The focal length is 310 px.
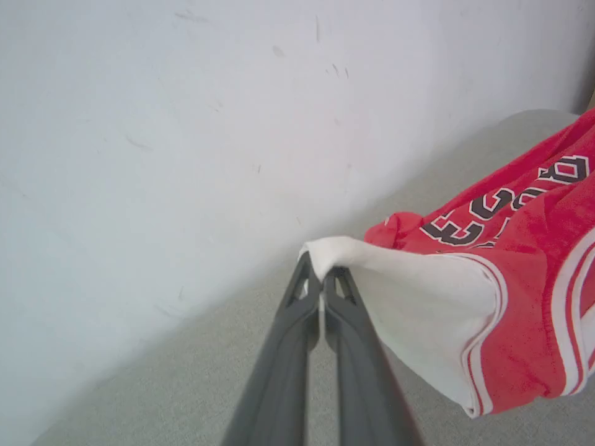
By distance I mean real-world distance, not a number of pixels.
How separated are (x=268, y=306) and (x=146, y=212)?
0.20 m

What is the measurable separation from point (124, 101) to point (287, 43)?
0.20 meters

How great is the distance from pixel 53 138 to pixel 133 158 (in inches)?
2.97

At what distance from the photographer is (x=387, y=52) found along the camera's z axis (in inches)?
17.42

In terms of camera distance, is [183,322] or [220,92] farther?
[183,322]

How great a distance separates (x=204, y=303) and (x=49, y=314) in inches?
8.08

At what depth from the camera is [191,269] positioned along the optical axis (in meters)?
0.50

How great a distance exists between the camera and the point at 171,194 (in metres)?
0.42

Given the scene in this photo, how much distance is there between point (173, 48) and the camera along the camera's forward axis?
13.14 inches

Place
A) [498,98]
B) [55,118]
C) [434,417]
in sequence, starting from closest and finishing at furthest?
[434,417] < [55,118] < [498,98]

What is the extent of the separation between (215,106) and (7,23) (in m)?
0.19

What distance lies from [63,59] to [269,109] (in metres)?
0.22

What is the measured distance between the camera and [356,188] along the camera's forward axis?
1.845 feet

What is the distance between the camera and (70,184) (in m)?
0.36

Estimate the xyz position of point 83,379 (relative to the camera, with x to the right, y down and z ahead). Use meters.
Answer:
(-0.341, 0.250, 0.514)

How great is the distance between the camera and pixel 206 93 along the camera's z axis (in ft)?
1.22

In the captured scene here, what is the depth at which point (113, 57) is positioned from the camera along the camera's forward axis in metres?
0.32

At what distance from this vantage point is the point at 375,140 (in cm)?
52.2

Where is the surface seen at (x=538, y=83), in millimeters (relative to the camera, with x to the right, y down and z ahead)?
(575, -334, 641)

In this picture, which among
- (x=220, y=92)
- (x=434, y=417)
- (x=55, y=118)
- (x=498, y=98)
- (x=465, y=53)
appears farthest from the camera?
(x=498, y=98)

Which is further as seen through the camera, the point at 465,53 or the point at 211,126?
the point at 465,53

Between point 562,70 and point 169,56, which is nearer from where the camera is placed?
point 169,56

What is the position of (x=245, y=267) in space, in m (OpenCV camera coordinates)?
(-0.089, 0.078, 0.543)
